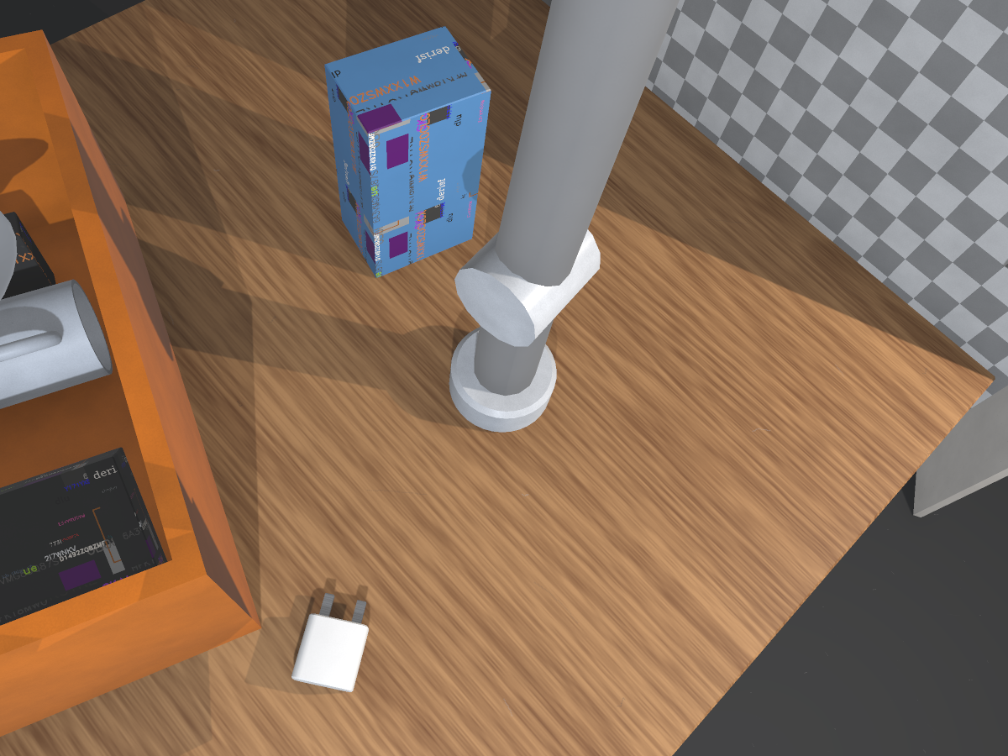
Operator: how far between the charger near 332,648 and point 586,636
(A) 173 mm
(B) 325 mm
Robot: A
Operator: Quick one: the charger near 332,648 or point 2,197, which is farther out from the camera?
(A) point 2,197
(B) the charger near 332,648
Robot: A
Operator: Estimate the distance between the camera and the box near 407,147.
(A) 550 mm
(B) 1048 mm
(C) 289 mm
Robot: A
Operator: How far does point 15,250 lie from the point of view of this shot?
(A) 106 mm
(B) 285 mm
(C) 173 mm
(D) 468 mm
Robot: D
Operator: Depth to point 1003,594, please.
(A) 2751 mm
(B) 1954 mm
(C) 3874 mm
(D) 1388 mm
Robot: D
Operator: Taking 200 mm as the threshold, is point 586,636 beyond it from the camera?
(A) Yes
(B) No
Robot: A
